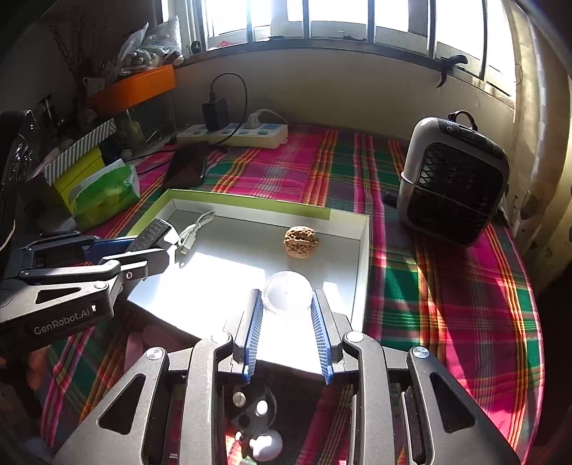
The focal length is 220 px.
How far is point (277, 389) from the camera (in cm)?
13.4
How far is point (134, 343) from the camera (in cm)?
13.5
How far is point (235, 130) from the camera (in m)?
0.377
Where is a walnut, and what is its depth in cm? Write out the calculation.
Position in the image: (301, 241)
Endpoints: (283, 242), (318, 242)
Span in the image = 318 - 283 = 35 px
Physical span ≈ 3.2 cm
Distance = focal length * physical span / span in the image = 220 * 3.2 / 35 = 20.1 cm
